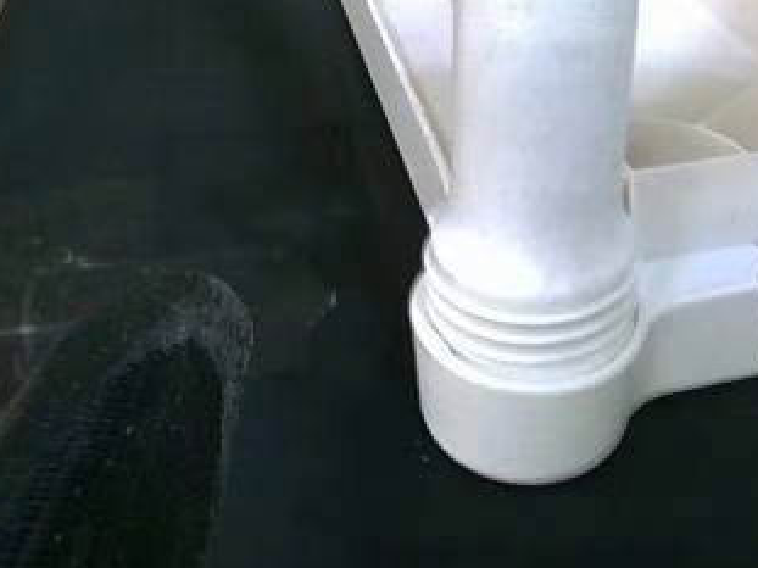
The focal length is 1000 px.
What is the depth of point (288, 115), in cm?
39.6
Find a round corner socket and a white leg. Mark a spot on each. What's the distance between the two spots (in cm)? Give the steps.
Round corner socket: at (532, 430), depth ~ 24.4 cm
White leg: at (527, 325), depth ~ 23.9 cm
Difference in the image plane ~ 2.6 cm
Depth difference = 24.4 - 23.9 = 0.5 cm
Straight-line distance = sqrt(difference in the image plane**2 + depth difference**2) = sqrt(2.6**2 + 0.5**2) = 2.6 cm
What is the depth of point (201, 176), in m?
0.362
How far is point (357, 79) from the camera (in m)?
0.420
